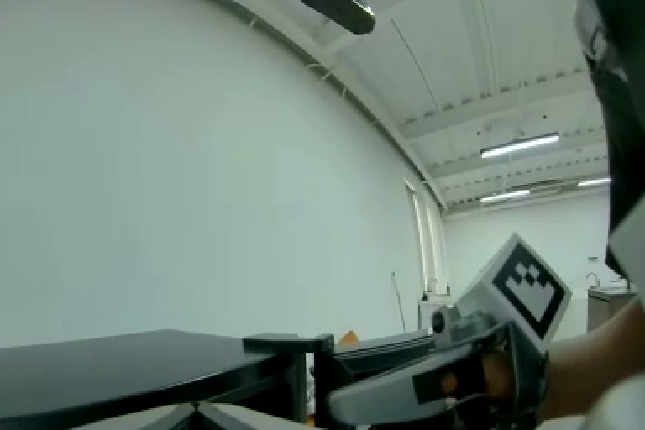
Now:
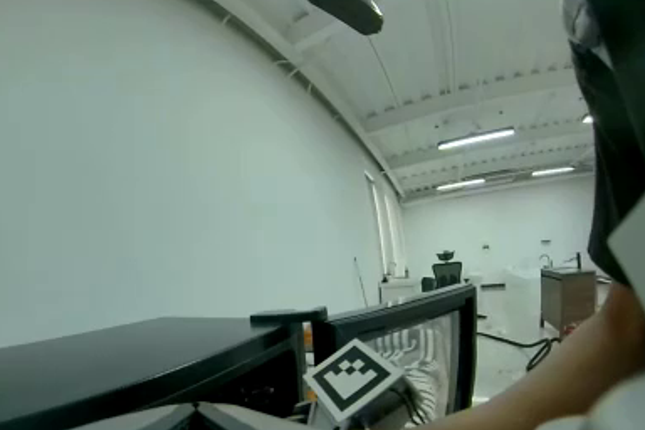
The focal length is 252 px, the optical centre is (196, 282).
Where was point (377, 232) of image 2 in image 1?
[417, 246]
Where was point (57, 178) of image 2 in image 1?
[70, 184]
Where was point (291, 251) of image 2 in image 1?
[321, 263]
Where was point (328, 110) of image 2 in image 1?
[364, 116]
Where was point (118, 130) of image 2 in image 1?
[135, 135]
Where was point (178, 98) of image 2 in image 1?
[201, 103]
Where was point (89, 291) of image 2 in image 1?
[96, 298]
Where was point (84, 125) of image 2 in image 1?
[100, 131]
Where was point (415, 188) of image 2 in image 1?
[458, 200]
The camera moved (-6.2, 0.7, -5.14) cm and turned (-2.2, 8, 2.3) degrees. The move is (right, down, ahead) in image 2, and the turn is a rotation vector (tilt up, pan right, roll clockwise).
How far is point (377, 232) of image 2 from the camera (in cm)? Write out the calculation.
In image 1: (417, 246)
Lens distortion: too large to triangulate
Depth by eye ≈ 292.4 cm
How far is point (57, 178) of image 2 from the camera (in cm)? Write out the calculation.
In image 1: (70, 184)
Lens distortion: too large to triangulate
Depth by eye ≈ 61.3 cm
